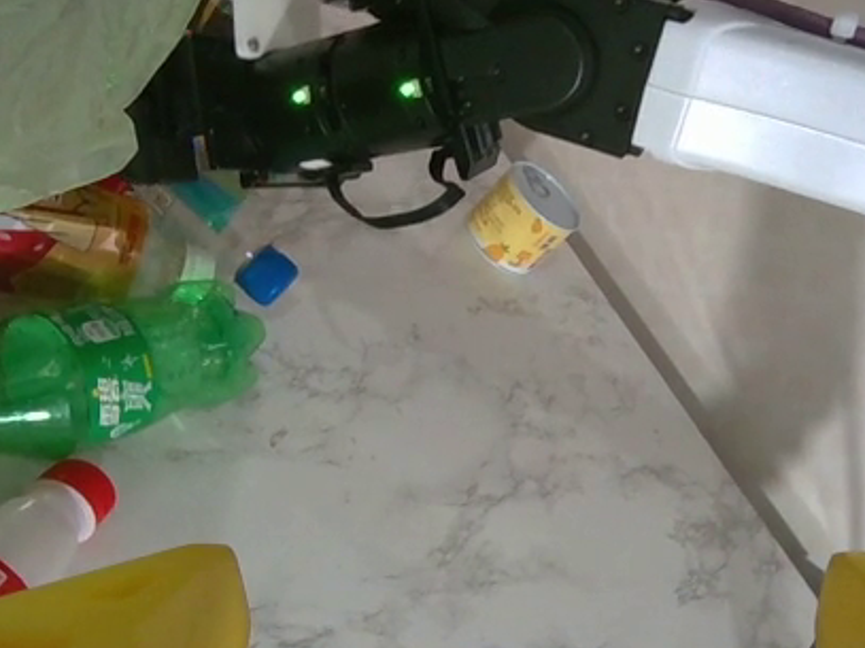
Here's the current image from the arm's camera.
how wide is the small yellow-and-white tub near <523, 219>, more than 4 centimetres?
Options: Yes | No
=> Yes
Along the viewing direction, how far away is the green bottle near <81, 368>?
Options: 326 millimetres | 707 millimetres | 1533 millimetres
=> 326 millimetres
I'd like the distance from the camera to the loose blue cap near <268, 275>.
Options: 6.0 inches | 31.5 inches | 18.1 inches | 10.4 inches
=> 18.1 inches
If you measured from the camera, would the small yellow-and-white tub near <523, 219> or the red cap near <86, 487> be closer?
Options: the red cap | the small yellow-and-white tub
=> the red cap
